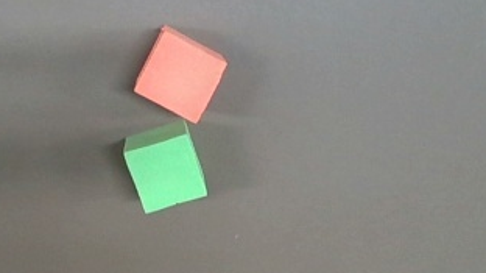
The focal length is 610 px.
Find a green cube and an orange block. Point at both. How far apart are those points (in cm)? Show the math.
Green cube: pixel (162, 161), depth ≈ 52.9 cm
Orange block: pixel (179, 77), depth ≈ 51.5 cm
Offset across the image ≈ 7.5 cm
Depth offset = 52.9 - 51.5 = 1.4 cm
Straight-line distance = sqrt(offset across the image^2 + depth offset^2) = sqrt(7.5^2 + 1.4^2) = 7.6 cm
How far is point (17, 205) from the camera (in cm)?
60.0
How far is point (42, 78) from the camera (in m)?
0.576
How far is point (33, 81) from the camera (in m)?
0.577
